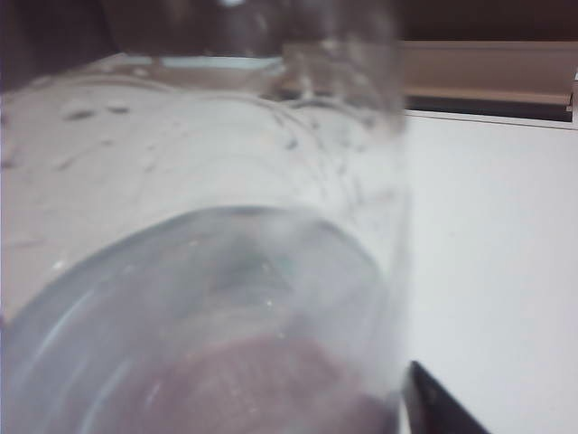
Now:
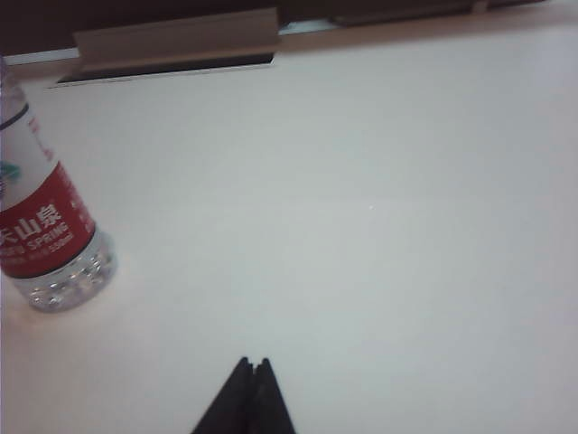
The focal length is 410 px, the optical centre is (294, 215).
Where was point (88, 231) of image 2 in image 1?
out of view
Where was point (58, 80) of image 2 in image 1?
[261, 95]
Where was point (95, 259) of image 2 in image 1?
out of view
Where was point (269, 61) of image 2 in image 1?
[569, 119]
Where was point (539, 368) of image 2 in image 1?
out of view
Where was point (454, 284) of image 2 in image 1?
out of view
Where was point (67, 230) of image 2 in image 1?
out of view
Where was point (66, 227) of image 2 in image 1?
out of view
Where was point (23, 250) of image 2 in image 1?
out of view
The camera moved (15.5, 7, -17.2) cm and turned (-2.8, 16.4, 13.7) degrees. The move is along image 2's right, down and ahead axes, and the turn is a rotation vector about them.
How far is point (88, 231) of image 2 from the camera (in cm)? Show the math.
Same point in image 1: out of view, so can't triangulate
Depth ≈ 27.6 cm
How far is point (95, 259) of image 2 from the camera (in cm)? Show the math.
Same point in image 1: out of view, so can't triangulate
Depth ≈ 28.2 cm
